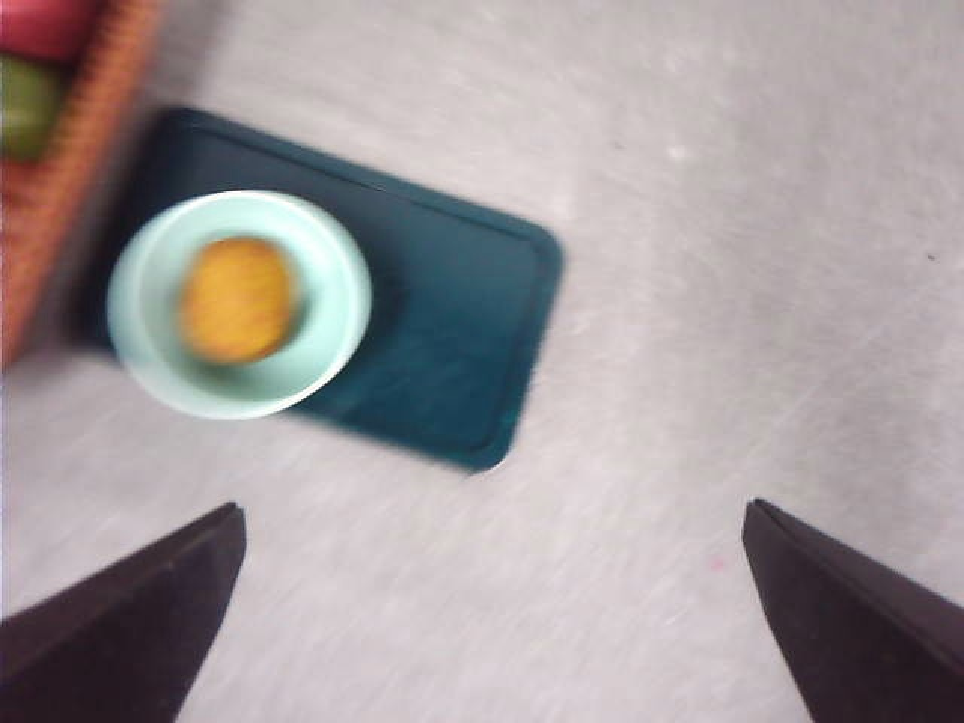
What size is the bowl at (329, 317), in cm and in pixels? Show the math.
Actual size ≈ 11.9 cm
Edges: (239, 192), (239, 417)
Size in pixels = 417 - 192 = 225 px
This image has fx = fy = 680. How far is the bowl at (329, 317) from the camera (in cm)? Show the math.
Distance = focal length * actual size / size in pixels = 680 * 11.9 / 225 = 36.0 cm
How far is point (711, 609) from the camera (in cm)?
40.8
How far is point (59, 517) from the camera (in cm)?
37.8
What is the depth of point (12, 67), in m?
0.35
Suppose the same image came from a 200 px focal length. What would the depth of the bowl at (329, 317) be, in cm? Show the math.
Distance = focal length * actual size / size in pixels = 200 * 11.9 / 225 = 10.6 cm
